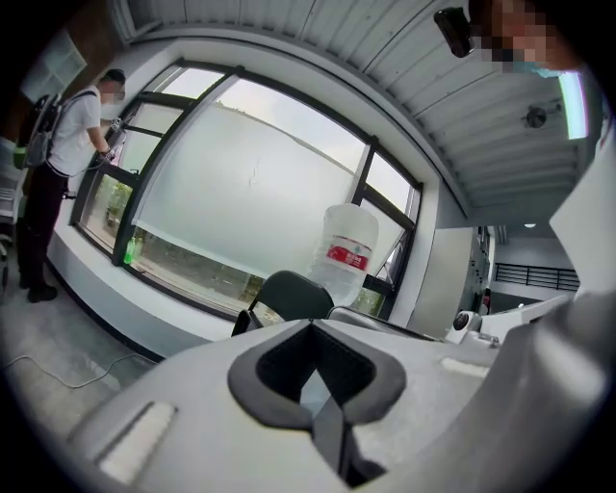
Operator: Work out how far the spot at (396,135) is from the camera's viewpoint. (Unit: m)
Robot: 1.114 metres
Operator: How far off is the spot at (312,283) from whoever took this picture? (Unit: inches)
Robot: 18.8 inches
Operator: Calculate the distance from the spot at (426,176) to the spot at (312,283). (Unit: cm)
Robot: 194.1 centimetres
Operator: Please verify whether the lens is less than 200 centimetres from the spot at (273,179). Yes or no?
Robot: yes
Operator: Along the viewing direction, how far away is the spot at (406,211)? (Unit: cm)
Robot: 156.4 centimetres
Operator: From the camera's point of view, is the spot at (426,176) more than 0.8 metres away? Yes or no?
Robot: yes
